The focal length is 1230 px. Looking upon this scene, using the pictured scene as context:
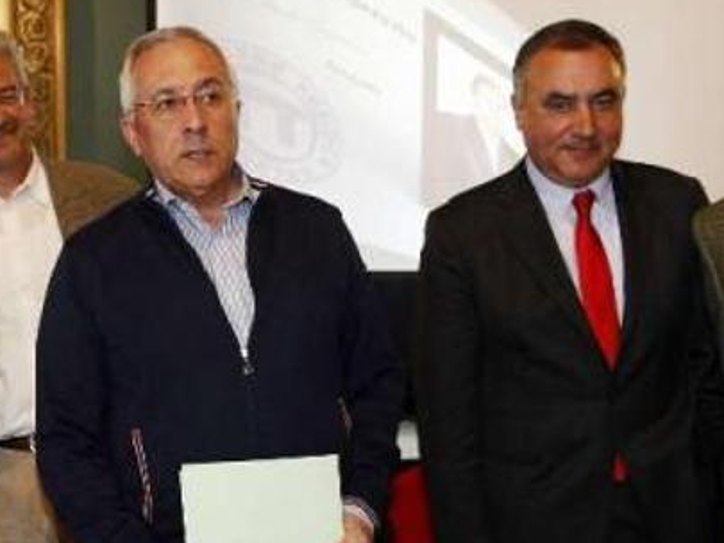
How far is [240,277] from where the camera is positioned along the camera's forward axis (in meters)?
1.89

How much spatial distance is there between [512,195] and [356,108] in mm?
1924

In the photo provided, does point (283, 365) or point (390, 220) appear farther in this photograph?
point (390, 220)

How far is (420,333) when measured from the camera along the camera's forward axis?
7.40 ft

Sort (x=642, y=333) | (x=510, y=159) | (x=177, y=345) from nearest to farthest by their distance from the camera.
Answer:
(x=177, y=345), (x=642, y=333), (x=510, y=159)

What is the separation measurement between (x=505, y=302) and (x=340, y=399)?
1.32 feet

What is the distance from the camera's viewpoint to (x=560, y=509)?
213 cm

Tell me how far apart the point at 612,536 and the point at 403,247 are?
2043mm

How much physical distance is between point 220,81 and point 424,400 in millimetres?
723

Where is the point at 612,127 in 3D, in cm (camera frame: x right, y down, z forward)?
(44, -25, 219)

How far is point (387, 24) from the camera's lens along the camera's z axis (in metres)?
4.09

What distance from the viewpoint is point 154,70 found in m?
1.83

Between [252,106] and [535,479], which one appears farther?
[252,106]

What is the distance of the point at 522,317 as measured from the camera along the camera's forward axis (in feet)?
7.03

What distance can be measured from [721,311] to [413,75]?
2142 millimetres

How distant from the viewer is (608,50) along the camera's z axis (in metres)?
2.20

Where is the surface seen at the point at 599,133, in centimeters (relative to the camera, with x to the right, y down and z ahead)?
(41, -24, 216)

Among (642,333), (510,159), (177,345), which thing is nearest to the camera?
(177,345)

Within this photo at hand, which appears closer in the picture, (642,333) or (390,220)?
(642,333)

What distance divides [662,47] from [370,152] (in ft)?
3.25

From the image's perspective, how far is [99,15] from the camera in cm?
428

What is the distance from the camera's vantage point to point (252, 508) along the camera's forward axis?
167cm

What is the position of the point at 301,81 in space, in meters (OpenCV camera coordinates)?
(-0.20, -0.63, 4.11)
